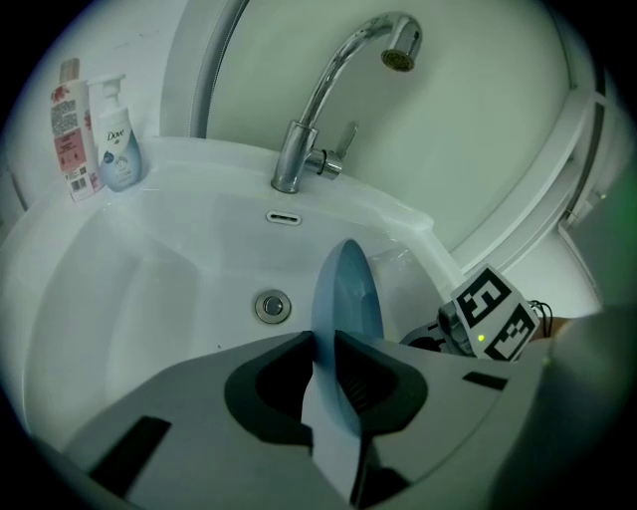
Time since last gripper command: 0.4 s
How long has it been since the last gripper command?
0.4 seconds
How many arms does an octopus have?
Eight arms
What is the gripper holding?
It is holding a thin, pale blue object with a curved edge, seen nearly side-on, that looks like a plate or shallow dish.
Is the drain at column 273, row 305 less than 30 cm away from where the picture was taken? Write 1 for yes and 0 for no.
1
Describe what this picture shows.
A gripper holds a pale blue dish-like object over a white sink with a chrome tap, with two toiletry bottles standing on the left rim and another device with black-and-white markers on the right.
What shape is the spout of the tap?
The spout is a curved arch that bends over and points downward.
